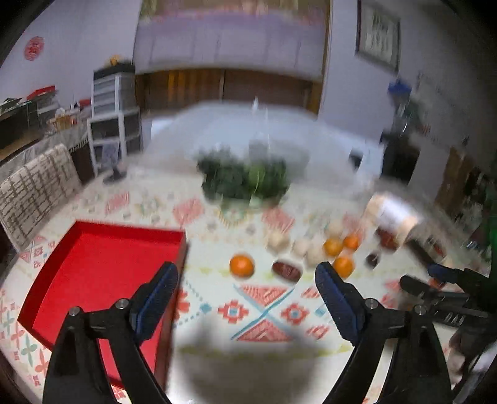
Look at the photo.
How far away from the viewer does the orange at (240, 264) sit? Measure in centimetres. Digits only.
24.7
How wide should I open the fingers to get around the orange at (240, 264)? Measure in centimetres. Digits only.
3.3
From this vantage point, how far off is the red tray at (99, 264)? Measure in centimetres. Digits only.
22.8
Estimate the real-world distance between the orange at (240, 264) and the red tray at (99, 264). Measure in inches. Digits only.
9.0
